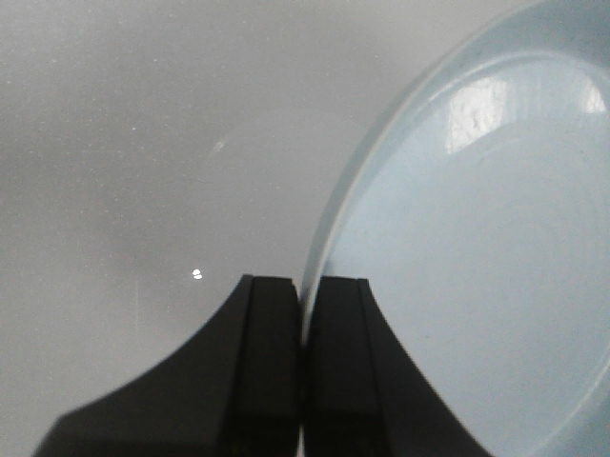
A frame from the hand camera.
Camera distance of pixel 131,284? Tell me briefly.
The camera sees pixel 131,284 at a depth of 22.0 centimetres.
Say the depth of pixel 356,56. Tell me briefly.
From the viewpoint of this photo, pixel 356,56 is 24.9 centimetres away.
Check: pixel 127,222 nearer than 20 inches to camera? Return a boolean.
true
